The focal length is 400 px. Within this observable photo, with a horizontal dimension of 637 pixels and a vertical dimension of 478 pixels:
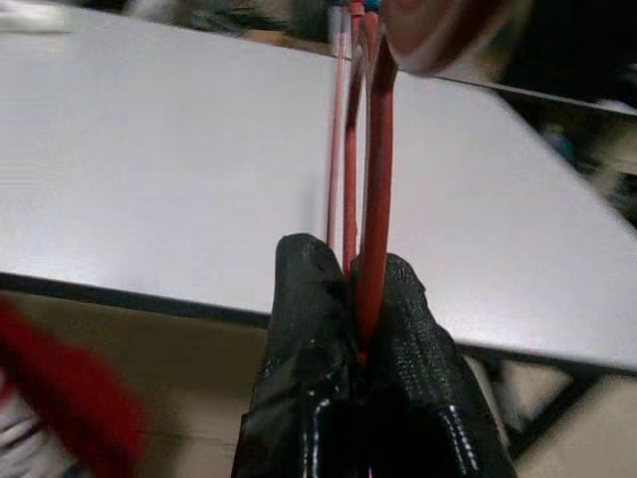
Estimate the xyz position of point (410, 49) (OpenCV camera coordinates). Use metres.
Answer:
(0.013, -0.027, 0.059)

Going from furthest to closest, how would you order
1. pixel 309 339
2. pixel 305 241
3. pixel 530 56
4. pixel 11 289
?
pixel 530 56 → pixel 11 289 → pixel 305 241 → pixel 309 339

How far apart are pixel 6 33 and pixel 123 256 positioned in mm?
521

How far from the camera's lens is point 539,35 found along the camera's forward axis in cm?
82.7

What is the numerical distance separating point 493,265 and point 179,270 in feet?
0.79

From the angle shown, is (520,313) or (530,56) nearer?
(520,313)

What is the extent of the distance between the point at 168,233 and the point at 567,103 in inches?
37.81

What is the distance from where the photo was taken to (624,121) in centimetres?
93.1

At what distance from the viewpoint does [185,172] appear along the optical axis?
1.150ft

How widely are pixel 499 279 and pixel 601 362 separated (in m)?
0.08

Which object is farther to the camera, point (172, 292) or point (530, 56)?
point (530, 56)

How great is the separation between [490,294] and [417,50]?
27.4cm

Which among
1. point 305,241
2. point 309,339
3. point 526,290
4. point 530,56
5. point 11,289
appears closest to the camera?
point 309,339

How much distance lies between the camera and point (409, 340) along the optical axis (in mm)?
62

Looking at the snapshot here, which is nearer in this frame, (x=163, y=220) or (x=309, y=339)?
(x=309, y=339)

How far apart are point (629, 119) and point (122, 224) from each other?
3.578 feet

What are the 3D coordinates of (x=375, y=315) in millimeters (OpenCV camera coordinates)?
(9, 13, 67)

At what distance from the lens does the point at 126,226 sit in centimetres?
28.1

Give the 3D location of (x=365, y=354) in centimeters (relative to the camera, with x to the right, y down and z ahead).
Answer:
(0.8, 1.9, 6.5)

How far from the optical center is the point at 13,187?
0.29 metres

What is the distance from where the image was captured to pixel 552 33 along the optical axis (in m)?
0.82

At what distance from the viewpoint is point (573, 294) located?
0.32 m

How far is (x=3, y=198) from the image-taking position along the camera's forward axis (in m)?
0.28
